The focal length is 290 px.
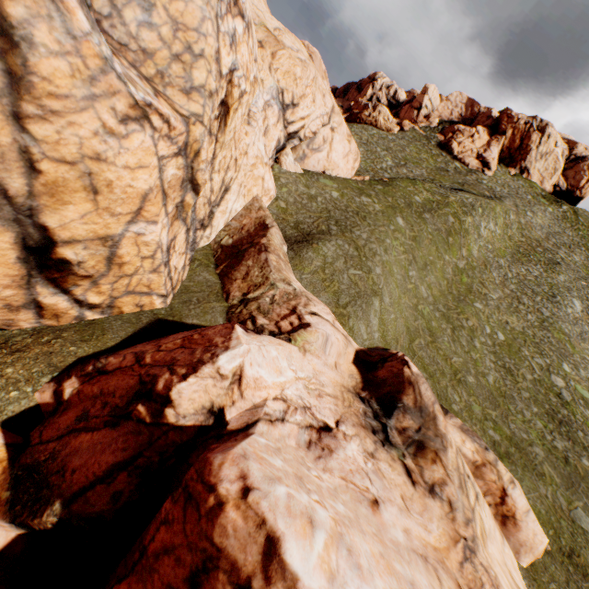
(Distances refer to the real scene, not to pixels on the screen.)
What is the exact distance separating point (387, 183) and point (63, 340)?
110ft

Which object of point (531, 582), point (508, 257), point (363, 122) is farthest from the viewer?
point (363, 122)

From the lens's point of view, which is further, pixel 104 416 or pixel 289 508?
pixel 104 416

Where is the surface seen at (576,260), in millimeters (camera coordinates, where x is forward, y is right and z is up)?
(47750, 45736, 5446)

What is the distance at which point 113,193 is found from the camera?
10.0 meters

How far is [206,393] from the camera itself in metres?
9.33

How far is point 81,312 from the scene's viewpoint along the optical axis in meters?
12.4

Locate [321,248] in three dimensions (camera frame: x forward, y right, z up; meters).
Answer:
(20.95, 1.93, 3.24)

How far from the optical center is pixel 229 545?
5238 mm

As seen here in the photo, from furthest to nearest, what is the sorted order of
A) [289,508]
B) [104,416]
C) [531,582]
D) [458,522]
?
[531,582]
[458,522]
[104,416]
[289,508]

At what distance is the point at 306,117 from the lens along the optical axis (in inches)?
981

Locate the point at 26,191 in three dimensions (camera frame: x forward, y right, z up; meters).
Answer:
(8.45, -7.70, 2.95)

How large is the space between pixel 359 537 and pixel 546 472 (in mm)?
19231

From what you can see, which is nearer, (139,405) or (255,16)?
(139,405)

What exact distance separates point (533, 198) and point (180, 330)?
7163cm

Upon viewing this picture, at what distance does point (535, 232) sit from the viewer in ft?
162

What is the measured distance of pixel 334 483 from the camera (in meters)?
9.17

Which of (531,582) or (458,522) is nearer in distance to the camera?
(458,522)

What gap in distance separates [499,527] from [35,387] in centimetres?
2028

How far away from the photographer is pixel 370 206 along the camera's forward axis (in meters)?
28.1

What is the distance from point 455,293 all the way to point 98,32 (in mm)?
31038

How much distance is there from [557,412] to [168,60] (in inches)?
1309

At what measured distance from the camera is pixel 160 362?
33.4 ft
